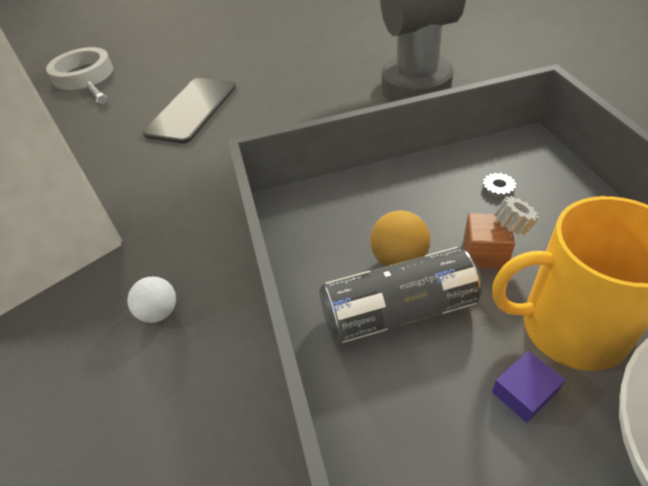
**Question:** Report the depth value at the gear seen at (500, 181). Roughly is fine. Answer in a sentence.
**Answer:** The estimated depth of the gear seen at (500, 181) from the camera is 21 in.

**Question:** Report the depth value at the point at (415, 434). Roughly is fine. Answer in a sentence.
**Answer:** The estimated depth of the point at (415, 434) from the camera is 14 in.

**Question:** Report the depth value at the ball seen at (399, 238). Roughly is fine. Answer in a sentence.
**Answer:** The estimated depth of the ball seen at (399, 238) from the camera is 17 in.

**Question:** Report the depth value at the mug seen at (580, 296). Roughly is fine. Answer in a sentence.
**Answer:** The estimated depth of the mug seen at (580, 296) from the camera is 13 in.

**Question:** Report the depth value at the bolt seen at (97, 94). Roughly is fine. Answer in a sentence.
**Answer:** The estimated depth of the bolt seen at (97, 94) from the camera is 29 in.

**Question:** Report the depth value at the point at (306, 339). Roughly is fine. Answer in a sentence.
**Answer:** The estimated depth of the point at (306, 339) from the camera is 17 in.

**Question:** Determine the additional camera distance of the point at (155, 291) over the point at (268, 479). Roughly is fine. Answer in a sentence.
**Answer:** Along the optical axis, the point at (155, 291) lies beyond the point at (268, 479) by 3 in.

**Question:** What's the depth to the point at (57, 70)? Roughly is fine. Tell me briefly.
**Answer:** The point at (57, 70) is at a depth of 32 in.

